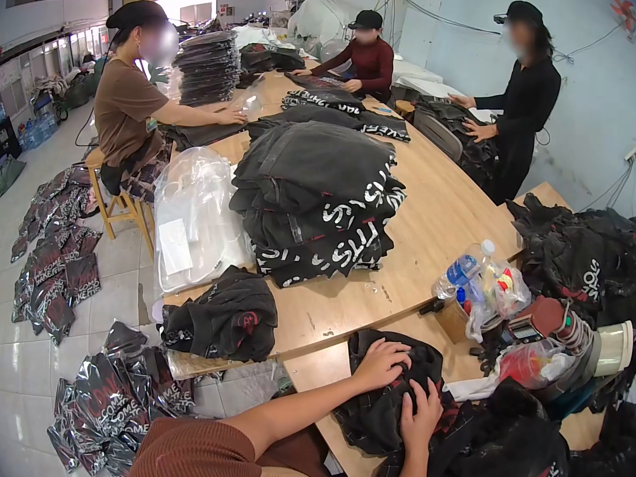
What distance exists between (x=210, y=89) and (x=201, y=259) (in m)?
1.164

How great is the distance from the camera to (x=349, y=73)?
2901 mm

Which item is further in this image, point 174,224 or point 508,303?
point 174,224

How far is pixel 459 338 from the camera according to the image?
1.834 ft

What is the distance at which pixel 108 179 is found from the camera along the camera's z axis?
0.772 m

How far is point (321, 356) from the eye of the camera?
1.705 ft

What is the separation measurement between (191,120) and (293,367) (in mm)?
898

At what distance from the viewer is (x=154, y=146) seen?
32.22 inches

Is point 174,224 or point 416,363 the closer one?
point 416,363

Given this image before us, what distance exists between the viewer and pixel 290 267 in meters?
0.560

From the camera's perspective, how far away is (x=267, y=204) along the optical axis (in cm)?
52.8

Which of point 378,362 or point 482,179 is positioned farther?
point 482,179

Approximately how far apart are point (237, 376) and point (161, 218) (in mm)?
875

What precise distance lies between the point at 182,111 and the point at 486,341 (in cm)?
124.0

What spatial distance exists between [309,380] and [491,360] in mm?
482

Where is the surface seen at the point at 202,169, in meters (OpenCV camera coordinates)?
(-0.326, -0.195, 0.674)

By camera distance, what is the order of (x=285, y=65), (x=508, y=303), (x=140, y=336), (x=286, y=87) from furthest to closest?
(x=285, y=65) → (x=286, y=87) → (x=140, y=336) → (x=508, y=303)

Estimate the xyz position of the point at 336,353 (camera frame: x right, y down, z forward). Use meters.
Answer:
(0.040, 0.250, 0.528)

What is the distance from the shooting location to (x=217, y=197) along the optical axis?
0.642 metres

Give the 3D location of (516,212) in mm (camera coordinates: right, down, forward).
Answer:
(940, -123, 970)

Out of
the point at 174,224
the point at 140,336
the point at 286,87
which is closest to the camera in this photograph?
the point at 174,224

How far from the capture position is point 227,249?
0.572m

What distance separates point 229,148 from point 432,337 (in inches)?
35.40
